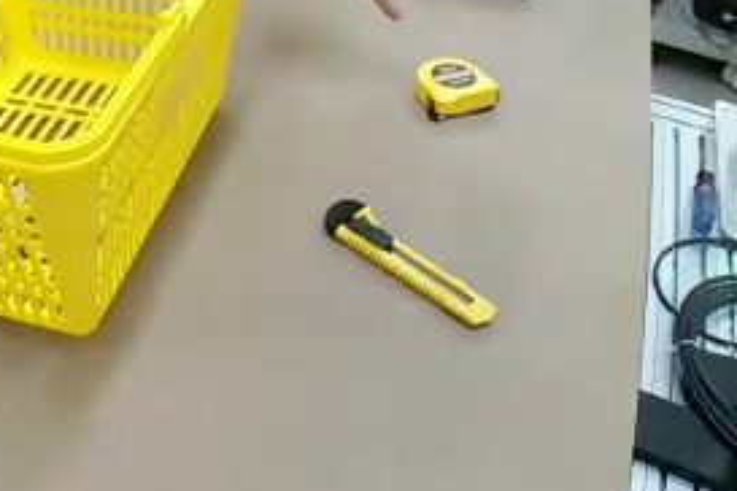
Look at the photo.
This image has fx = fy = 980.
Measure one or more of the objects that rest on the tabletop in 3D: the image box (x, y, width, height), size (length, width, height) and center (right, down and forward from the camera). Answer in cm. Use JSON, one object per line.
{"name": "yellow utility knife", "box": [324, 200, 173, 129], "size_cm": [13.6, 2.8, 1.5], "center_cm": [2.7, 1.6, 67.4]}

